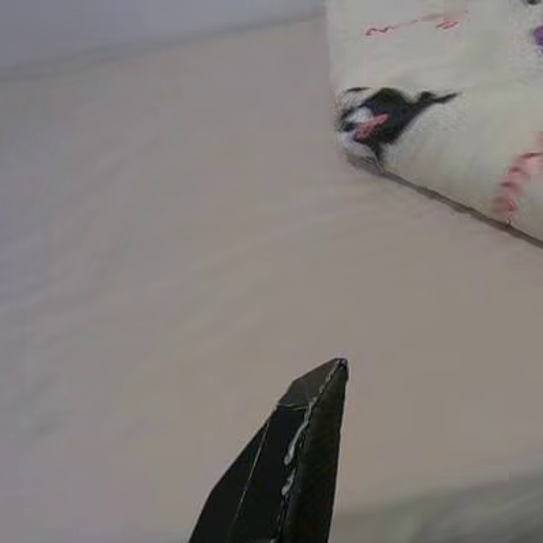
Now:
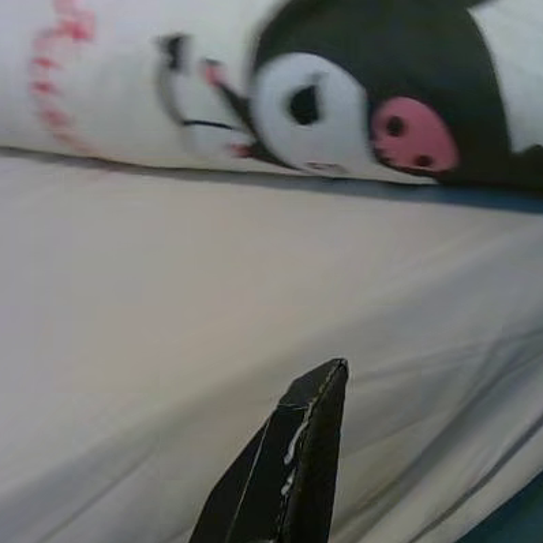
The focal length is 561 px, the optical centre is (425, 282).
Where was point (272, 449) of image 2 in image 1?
on the gripper
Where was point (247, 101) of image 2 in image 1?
out of view
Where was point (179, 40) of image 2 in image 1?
out of view
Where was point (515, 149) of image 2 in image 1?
out of view
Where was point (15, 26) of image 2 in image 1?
[500, 141]
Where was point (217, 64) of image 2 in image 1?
out of view
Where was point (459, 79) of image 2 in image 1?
out of view
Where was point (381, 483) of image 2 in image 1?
out of view
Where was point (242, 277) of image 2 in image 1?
out of view
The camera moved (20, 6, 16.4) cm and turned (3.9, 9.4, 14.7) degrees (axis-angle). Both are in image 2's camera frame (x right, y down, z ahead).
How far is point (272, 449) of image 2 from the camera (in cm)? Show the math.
Match in image 1: it moves with the camera, so can't triangulate
Depth ~ 8.2 cm
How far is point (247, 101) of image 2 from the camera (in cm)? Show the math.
Match in image 1: out of view, so can't triangulate
Depth ~ 26.8 cm
